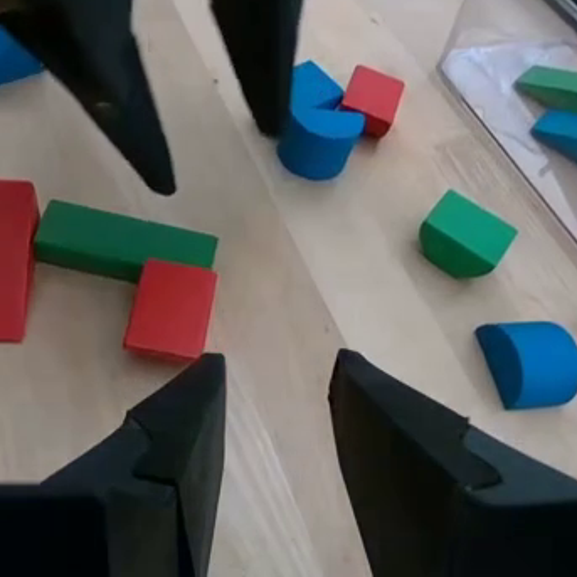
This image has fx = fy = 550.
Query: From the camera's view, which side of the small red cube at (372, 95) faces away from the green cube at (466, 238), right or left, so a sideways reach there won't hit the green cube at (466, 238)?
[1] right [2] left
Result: 2
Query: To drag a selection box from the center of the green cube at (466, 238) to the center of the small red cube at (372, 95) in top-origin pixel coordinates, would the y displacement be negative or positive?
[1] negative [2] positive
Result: 1
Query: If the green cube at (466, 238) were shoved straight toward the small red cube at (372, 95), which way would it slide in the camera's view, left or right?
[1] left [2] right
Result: 1
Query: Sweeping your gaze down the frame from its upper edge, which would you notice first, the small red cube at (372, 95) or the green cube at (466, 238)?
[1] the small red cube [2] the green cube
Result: 1
